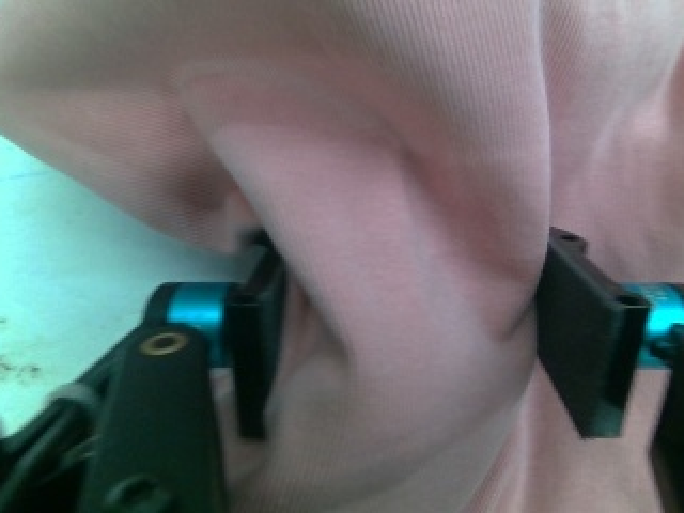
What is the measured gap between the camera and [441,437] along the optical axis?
0.287 ft

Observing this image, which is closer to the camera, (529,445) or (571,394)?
(571,394)

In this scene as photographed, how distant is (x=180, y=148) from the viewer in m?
0.085

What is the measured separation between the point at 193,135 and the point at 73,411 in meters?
0.048

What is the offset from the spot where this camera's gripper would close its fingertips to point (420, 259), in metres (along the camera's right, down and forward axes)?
(-0.003, -0.007, -0.027)

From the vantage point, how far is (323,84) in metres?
0.082

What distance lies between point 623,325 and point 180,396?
0.216 feet

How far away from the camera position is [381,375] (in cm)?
8.3

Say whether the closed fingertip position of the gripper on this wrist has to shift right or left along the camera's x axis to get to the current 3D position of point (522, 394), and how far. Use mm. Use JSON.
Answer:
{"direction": "right", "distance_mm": 20}

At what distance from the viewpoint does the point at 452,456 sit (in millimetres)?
89

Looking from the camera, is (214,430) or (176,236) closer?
(214,430)

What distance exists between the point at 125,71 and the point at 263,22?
2.5 cm

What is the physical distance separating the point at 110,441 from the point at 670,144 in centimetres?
11.2

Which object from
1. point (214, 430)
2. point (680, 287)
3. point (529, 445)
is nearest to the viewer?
point (214, 430)

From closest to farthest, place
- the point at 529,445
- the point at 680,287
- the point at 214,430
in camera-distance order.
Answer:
the point at 214,430 → the point at 680,287 → the point at 529,445

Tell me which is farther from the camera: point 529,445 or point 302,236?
point 529,445

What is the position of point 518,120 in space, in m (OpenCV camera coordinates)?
(0.031, -0.024, 0.080)

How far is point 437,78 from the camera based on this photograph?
0.076 m

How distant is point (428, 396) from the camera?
8.5 centimetres

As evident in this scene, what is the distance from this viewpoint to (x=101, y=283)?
10.7 cm

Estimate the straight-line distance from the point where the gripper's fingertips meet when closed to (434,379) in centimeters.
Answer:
3.1

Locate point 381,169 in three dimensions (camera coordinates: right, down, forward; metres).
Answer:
(0.007, -0.016, 0.084)

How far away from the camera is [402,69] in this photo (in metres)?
0.076

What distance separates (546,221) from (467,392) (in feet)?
0.119

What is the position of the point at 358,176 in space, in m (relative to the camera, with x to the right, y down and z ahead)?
(0.003, -0.014, 0.084)

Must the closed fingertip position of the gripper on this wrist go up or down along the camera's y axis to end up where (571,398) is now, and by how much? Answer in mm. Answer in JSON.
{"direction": "down", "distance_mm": 18}

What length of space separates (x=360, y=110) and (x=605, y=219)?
0.058 meters
